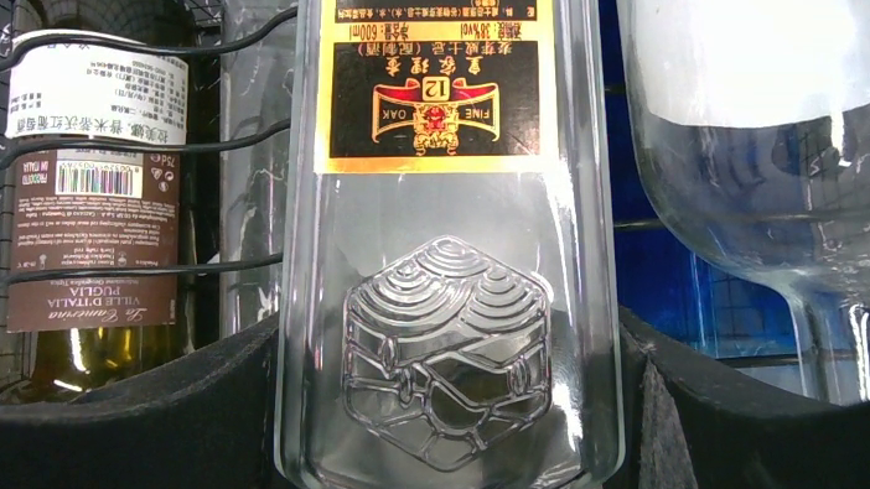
Query: If the gripper ignored the item closer to the image's bottom edge, which of the dark bottle seen at (x=91, y=183) or the wine bottle seen at (x=450, y=307) would it pick?
Result: The dark bottle
Query: If this photo were printed on thin paper and viewed through the back against a light, would the wine bottle seen at (x=450, y=307) appear to the left or right of the dark bottle seen at (x=91, y=183)?
Result: Left
Query: If motion from the wine bottle seen at (x=450, y=307)'s position to the dark bottle seen at (x=91, y=183)'s position continued one more equal step, would it end up to the left or right of the dark bottle seen at (x=91, y=183)?
Result: Left
